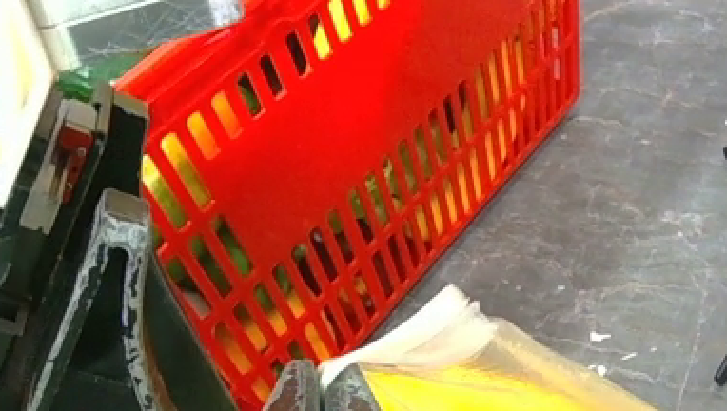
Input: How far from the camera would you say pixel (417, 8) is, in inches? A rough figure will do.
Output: 18 inches
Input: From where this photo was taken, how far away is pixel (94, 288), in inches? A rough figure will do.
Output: 6 inches
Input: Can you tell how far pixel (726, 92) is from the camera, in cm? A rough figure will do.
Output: 60 centimetres
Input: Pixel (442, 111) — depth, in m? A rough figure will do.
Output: 0.49 metres
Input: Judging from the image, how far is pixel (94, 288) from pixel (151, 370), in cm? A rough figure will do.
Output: 3 centimetres
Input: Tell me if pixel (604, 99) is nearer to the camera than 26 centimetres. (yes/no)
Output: no
